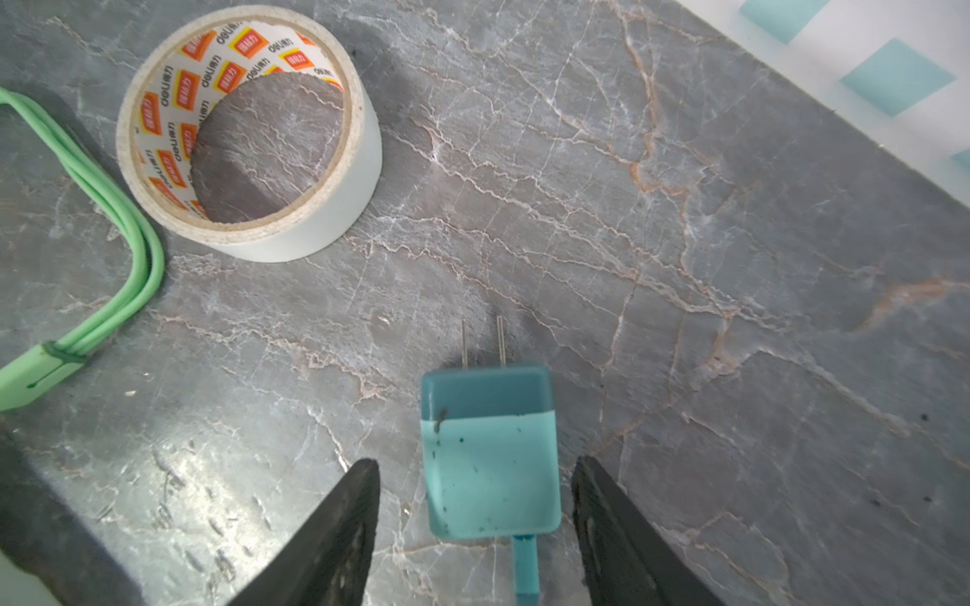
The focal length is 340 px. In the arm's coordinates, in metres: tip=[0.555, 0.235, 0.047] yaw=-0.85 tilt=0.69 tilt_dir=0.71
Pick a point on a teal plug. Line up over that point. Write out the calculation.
Teal plug: pixel (490, 462)
Where the gripper would land: (479, 478)
Offset right in the picture ≈ 0.003 m
Offset up in the picture ≈ 0.004 m
Picture right, in the arm's axes = (cos(yaw), sin(yaw)) = (cos(-0.85), sin(-0.85)) = (0.660, -0.751)
Picture up, in the arm's axes = (-sin(yaw), cos(yaw)) = (0.751, 0.660)
Move = offset right · picture right + offset up · picture up = 0.003 · (0.660, -0.751) + 0.004 · (0.751, 0.660) = (0.005, 0.000) m
Goal = tip + move = (0.555, 0.235) + (0.005, 0.000) = (0.560, 0.235) m
Distance to move = √(0.005² + 0.000²) = 0.005 m
Lined up before moving (within 0.02 m)? 0.005 < 0.02, so yes
